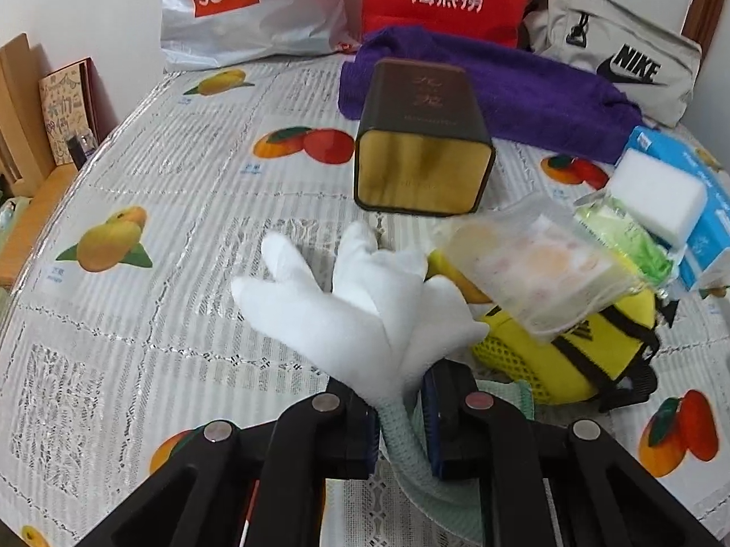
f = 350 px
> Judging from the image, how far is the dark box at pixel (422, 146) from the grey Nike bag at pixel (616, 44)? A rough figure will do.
0.46 m
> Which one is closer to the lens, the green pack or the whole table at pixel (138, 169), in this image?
the green pack
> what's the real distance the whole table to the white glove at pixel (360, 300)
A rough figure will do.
0.26 m
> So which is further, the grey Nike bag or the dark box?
the grey Nike bag
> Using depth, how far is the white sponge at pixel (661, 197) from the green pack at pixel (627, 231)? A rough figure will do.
0.05 m
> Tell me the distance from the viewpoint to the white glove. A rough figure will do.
0.12 m
